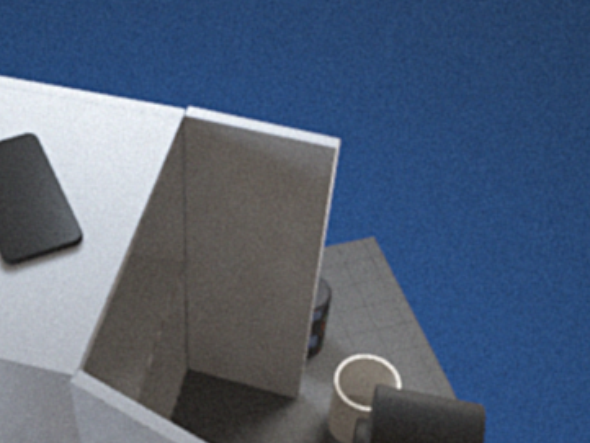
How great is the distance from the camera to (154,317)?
1099 mm

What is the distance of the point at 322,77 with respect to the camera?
2935 millimetres

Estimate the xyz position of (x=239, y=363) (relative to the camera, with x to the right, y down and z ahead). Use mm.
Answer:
(-76, 195, 1301)

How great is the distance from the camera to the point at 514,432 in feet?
7.079

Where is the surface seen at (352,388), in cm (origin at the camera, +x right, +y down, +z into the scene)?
(7.8, 23.0, 131.9)

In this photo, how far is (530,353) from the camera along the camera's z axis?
2306 mm

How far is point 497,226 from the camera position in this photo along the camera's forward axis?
257.5 centimetres

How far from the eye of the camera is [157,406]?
1284mm

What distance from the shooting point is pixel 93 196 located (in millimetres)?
905

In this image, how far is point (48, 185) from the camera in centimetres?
89.9

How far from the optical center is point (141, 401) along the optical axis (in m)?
1.287
